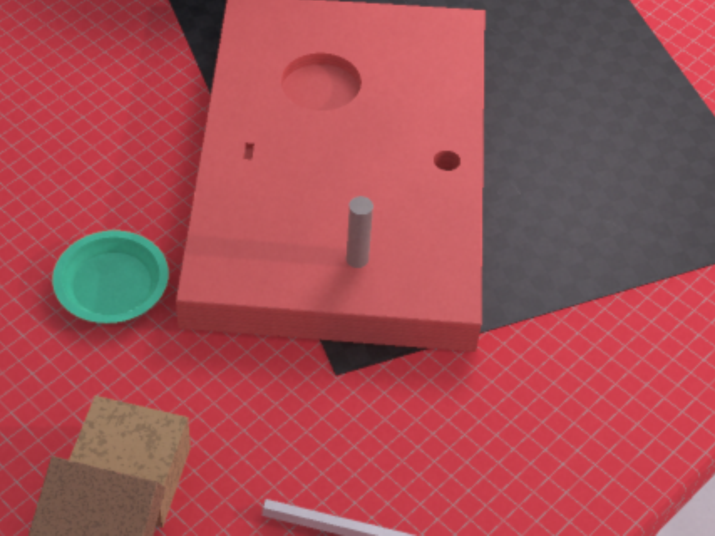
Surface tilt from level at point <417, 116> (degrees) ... 0
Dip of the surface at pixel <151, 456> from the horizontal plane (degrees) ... 0
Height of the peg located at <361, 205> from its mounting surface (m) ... 0.041
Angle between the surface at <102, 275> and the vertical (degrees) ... 90
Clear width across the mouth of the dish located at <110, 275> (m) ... 0.049
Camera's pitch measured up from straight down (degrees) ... 37
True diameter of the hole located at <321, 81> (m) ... 0.044
